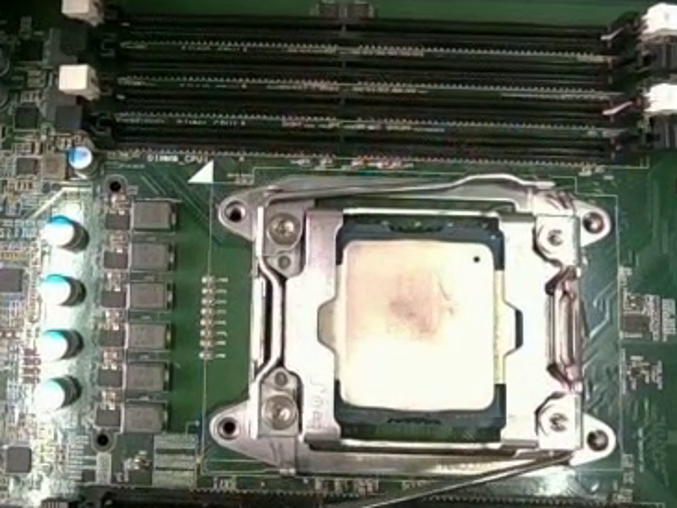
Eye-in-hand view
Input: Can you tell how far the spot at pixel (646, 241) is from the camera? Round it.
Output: About 8 in
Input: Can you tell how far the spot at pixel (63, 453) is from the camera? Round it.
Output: About 7 in
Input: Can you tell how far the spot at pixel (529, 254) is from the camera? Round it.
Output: About 8 in
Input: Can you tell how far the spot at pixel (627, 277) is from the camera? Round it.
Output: About 8 in
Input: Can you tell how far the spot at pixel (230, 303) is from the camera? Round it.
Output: About 7 in
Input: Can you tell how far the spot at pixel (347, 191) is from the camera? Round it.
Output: About 8 in
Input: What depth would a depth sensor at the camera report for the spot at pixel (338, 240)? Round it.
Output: About 7 in
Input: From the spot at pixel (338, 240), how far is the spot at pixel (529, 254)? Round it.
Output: About 2 in
